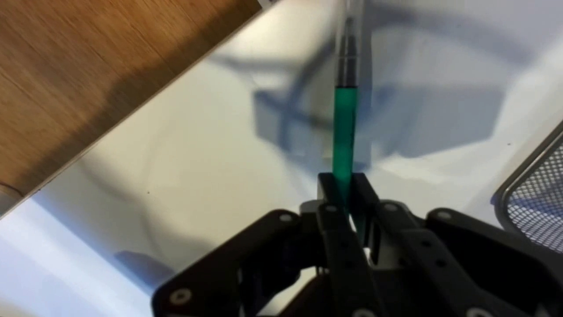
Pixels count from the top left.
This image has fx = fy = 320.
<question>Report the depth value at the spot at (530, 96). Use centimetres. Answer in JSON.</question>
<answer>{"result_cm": 17.2}</answer>
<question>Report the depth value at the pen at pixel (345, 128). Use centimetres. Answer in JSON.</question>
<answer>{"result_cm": 15.5}</answer>
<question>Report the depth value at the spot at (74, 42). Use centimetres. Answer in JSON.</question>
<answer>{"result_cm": 88.3}</answer>
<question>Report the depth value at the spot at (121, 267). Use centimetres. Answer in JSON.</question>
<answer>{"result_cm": 25.4}</answer>
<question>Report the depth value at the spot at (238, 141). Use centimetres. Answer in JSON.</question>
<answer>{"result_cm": 19.2}</answer>
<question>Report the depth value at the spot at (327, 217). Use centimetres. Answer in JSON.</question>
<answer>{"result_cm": 12.2}</answer>
